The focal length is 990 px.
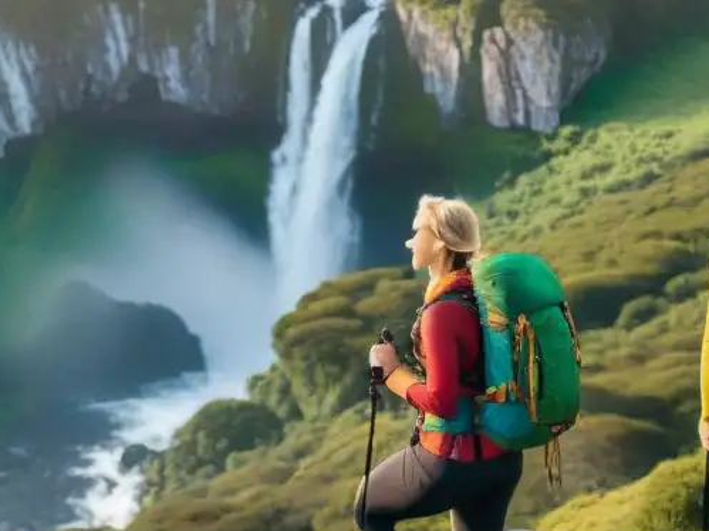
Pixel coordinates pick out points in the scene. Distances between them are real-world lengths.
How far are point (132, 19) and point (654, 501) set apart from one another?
73.8 metres

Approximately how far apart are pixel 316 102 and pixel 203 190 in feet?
39.0

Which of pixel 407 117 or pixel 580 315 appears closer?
pixel 580 315

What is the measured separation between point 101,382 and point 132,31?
3051 cm

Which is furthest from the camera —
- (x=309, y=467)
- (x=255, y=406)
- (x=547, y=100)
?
(x=547, y=100)

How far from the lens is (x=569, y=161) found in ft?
219

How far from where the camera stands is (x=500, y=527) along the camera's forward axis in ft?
17.9

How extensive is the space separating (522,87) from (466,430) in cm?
6906

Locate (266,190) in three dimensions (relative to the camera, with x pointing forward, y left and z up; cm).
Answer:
(7638, 657, 570)

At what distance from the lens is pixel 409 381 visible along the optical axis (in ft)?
17.3

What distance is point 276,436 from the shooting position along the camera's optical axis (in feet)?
165

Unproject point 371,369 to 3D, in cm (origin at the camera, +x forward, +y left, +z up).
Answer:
(562, -10, -59)

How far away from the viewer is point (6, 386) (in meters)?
65.6

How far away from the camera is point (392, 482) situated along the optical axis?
18.0 ft

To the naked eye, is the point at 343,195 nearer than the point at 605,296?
No

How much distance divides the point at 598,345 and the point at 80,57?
55.5 metres

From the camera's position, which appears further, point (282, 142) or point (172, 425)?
point (282, 142)

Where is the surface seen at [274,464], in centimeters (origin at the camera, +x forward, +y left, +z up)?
(4388, 338, -868)

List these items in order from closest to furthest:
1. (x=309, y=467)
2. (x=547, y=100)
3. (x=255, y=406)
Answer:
(x=309, y=467), (x=255, y=406), (x=547, y=100)

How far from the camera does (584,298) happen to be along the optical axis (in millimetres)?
42897

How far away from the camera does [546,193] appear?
64.7m

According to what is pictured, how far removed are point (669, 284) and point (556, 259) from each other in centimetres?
838

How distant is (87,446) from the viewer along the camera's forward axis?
186ft
